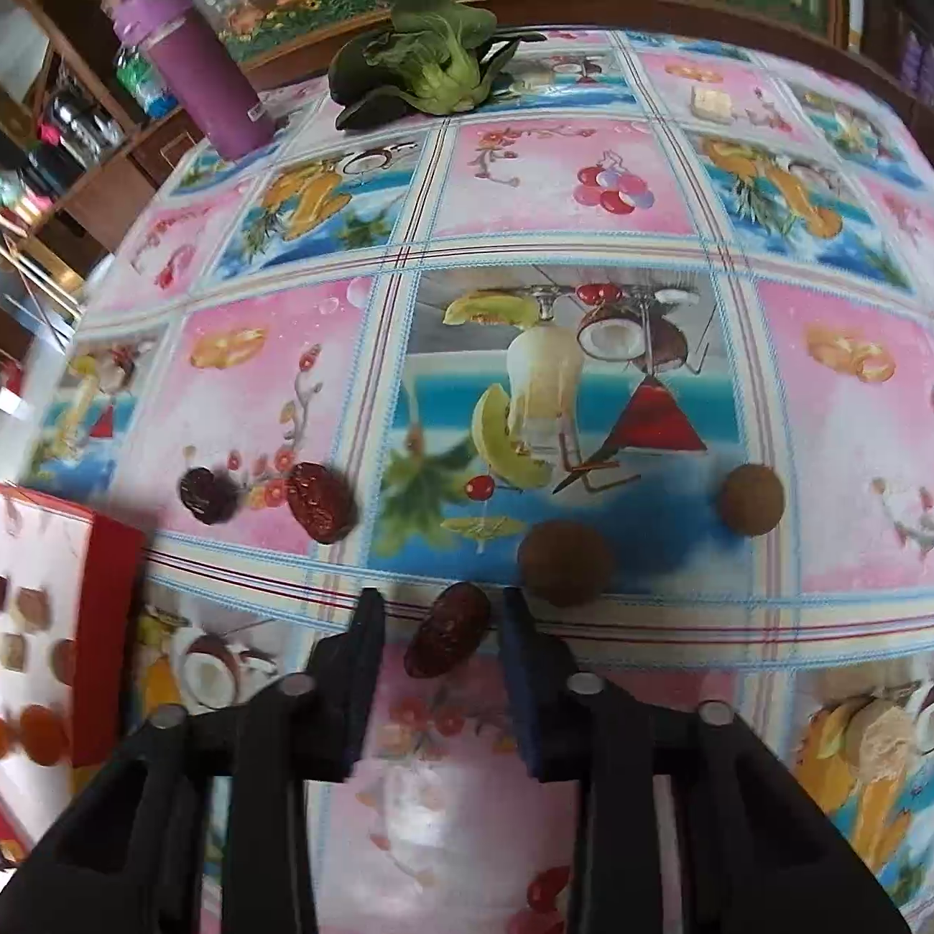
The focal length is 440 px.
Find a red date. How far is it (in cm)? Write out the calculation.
Position in the image: (450, 636)
Edge pixels: (425, 618), (474, 652)
Apparent size = √((474 - 425)² + (652 - 618)²) = 60 px
Physical size ≈ 1.7 cm
Distance from the camera = focal length × physical size / apparent size = 440 × 1.7 / 60 = 12.5 cm
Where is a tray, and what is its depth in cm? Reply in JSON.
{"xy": [108, 575], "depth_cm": 14.3}
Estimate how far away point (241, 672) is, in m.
0.141
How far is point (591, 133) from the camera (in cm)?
18.9
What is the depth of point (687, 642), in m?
0.110
